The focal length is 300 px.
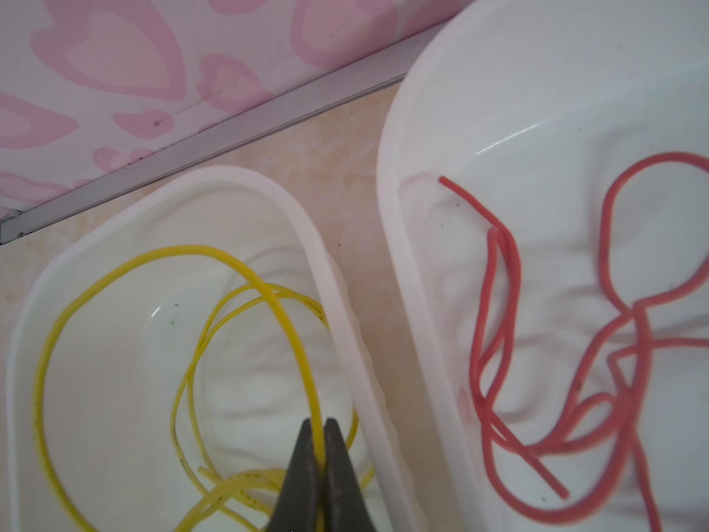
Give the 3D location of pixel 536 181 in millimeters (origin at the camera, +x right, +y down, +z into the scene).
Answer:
(72, -32, 131)

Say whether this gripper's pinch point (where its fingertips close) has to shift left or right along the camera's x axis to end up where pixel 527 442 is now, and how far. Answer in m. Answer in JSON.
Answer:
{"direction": "right", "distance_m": 0.077}

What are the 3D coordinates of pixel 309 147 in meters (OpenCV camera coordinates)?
(-0.026, -0.062, 0.164)

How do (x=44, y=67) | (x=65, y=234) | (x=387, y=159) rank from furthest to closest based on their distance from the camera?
(x=65, y=234), (x=44, y=67), (x=387, y=159)

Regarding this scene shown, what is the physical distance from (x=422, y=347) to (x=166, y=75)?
0.200 m

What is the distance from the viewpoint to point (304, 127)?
0.166m

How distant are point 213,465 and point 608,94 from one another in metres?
0.237

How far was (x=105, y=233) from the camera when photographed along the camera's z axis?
119 millimetres

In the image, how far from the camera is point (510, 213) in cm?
13.3

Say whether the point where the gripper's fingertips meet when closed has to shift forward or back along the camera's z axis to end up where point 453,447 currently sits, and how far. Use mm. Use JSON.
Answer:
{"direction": "back", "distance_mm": 19}

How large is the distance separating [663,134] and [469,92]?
75 millimetres

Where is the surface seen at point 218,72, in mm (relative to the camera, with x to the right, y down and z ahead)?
(-83, -110, 172)

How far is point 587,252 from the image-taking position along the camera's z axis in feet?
0.412

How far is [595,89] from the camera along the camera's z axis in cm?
11.8

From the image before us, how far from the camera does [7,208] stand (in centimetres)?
25.1

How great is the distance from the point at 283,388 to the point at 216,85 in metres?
0.177

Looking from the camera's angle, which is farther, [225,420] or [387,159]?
[225,420]

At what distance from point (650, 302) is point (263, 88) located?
0.708 ft

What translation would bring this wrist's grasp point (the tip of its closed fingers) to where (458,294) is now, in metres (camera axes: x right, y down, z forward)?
(0.057, -0.040, 0.042)

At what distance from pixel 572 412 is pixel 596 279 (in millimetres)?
47

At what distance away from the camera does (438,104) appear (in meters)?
0.102

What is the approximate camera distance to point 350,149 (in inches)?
6.22

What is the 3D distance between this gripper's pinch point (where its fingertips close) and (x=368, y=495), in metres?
0.065

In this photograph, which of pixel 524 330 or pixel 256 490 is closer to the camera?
pixel 524 330

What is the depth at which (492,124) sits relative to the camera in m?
0.124

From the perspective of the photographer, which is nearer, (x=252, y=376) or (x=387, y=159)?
(x=387, y=159)

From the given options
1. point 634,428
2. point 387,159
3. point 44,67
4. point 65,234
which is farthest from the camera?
point 65,234
